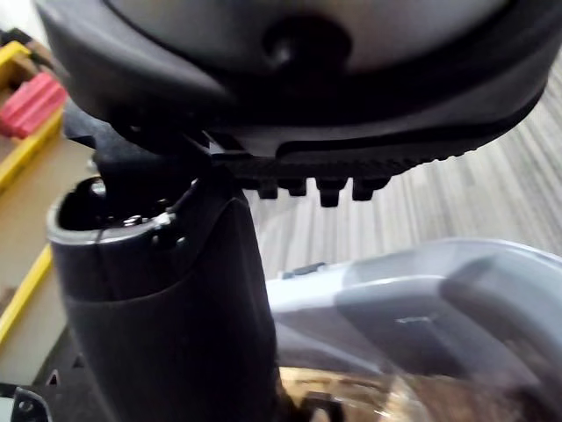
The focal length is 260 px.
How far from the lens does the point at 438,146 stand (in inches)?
2.36

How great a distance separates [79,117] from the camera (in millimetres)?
60

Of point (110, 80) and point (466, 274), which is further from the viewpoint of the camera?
point (466, 274)

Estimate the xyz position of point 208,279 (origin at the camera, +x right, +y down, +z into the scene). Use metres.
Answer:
(-0.018, 0.015, 0.061)

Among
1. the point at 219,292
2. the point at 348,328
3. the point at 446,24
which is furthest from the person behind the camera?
the point at 348,328

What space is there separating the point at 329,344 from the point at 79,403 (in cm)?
14.3

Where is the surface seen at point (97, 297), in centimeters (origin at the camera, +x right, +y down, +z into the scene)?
(-3.5, 1.5, 4.9)

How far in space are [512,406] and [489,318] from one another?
46mm

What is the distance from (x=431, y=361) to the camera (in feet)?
0.409

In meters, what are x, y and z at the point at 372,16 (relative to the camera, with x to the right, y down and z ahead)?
(0.014, -0.033, 0.044)

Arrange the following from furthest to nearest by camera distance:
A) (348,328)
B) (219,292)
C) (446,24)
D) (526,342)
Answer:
(348,328), (526,342), (219,292), (446,24)

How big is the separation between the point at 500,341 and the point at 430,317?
2.7 centimetres

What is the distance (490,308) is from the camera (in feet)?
0.331

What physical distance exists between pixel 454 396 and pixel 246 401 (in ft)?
0.332

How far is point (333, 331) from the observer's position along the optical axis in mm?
141

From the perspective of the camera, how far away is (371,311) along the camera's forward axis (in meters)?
0.128

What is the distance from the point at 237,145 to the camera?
6.2 centimetres

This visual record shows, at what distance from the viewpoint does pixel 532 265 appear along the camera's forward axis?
0.098m

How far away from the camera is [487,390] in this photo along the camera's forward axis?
11.6 cm

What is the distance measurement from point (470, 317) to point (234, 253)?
102mm

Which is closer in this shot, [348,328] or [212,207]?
[212,207]

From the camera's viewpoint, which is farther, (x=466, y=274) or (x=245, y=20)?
(x=466, y=274)

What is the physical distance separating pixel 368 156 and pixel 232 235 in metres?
0.039
